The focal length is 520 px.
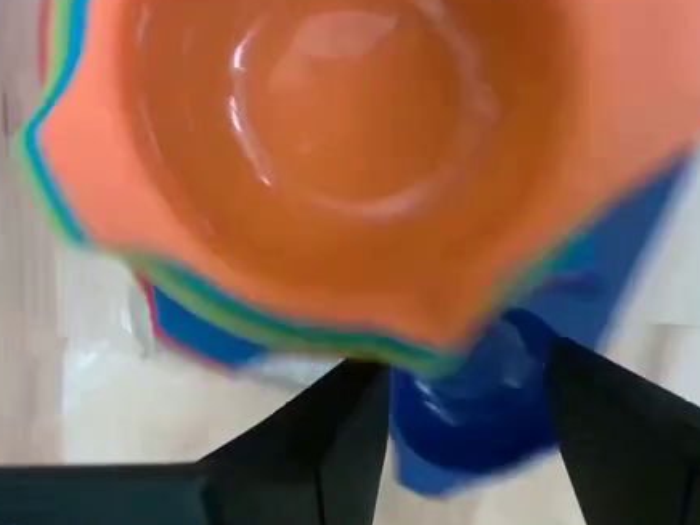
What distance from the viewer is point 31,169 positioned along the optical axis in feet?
0.468

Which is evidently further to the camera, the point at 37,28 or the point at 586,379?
the point at 37,28

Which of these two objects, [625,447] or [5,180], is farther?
[5,180]

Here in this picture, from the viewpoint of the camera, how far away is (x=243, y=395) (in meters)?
0.160

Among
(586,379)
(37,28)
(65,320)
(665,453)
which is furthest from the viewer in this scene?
(65,320)

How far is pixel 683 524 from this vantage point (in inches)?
2.17

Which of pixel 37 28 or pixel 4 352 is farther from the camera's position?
pixel 4 352

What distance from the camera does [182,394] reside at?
16.0cm

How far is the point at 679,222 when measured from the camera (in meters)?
0.141

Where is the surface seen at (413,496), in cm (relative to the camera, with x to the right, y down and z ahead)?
(2.1, 7.8, 17.0)

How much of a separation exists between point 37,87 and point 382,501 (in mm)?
153

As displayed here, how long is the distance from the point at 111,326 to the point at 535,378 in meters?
0.117

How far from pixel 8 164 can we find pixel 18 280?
3.1 centimetres

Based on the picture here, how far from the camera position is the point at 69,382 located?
16.0 centimetres

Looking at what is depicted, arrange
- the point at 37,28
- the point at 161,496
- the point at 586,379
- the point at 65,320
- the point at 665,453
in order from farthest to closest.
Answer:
the point at 65,320
the point at 37,28
the point at 586,379
the point at 665,453
the point at 161,496

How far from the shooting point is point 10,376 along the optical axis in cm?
15.9

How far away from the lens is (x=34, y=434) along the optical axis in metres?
0.165

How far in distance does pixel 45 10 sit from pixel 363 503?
0.131 meters

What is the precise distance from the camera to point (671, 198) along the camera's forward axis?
5.44 inches

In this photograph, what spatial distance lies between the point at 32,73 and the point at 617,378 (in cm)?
14.7

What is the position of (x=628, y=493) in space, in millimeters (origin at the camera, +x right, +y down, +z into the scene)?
(39, 32, 67)

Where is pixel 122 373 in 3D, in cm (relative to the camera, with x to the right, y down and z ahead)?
(-6.5, 3.2, 15.9)

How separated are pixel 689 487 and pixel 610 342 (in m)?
0.107
